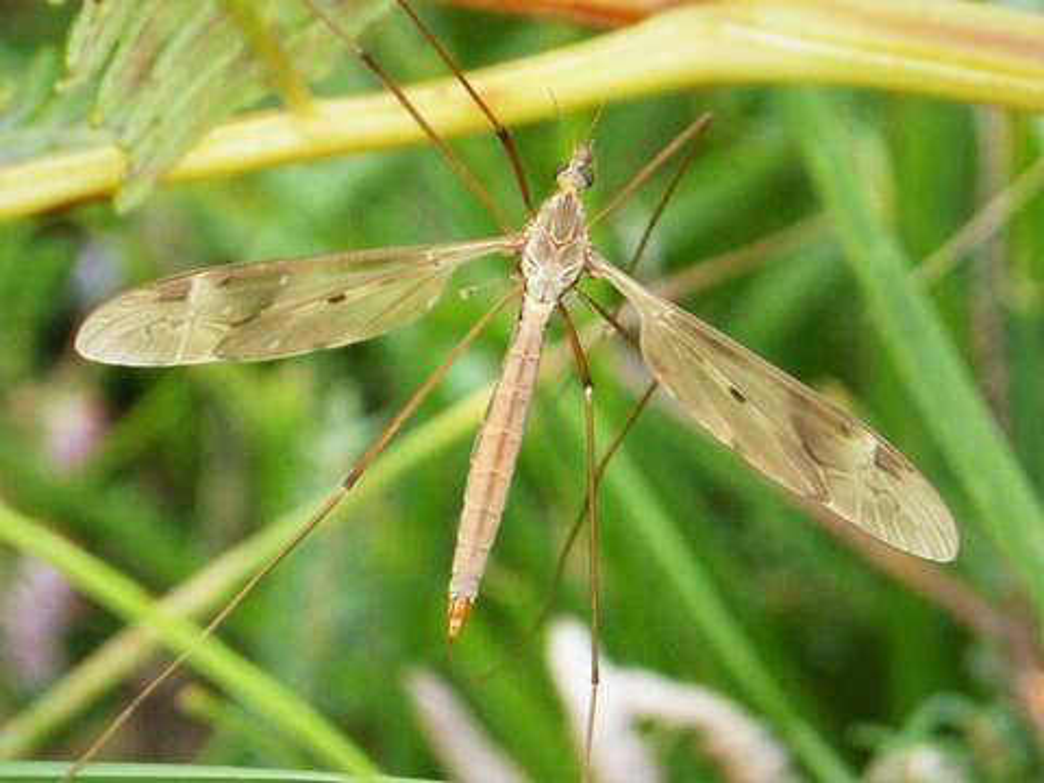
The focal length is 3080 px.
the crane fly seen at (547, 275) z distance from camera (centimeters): 16.0
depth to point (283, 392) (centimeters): 19.7
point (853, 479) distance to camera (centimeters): 14.7
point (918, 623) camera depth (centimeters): 19.1
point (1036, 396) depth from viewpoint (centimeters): 19.5
